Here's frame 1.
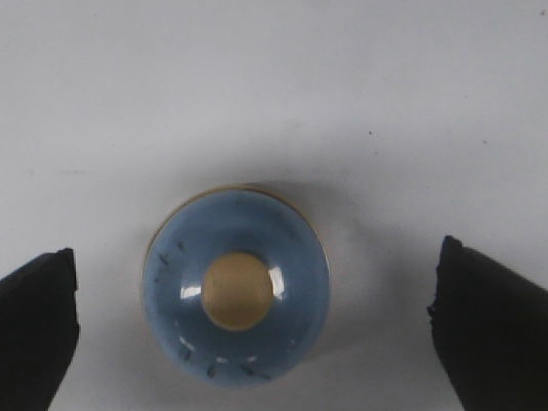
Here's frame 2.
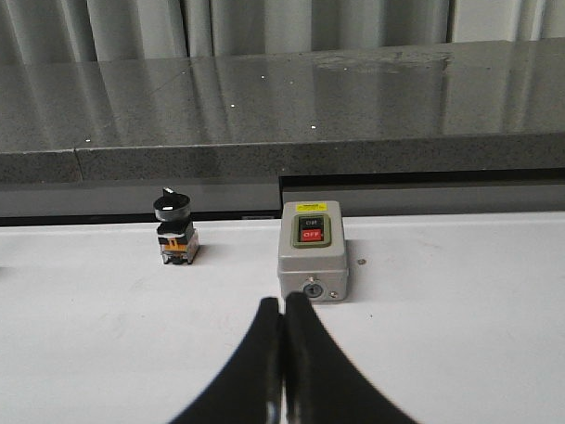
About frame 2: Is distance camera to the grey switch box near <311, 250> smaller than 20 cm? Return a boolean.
False
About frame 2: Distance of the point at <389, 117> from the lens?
Maybe 54.0 cm.
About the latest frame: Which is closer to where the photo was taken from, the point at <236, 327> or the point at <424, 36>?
Pretty sure it's the point at <236, 327>.
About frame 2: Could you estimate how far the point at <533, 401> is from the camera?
Looks like 29.8 cm.
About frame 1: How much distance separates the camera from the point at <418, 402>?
Maybe 18.4 cm.
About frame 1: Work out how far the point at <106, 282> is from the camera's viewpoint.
Its depth is about 17.9 cm.
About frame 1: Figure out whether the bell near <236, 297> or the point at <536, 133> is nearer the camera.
Pretty sure it's the bell near <236, 297>.
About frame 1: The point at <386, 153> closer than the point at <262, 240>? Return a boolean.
False
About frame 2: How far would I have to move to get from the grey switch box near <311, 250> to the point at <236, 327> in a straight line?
About 8.9 cm apart.
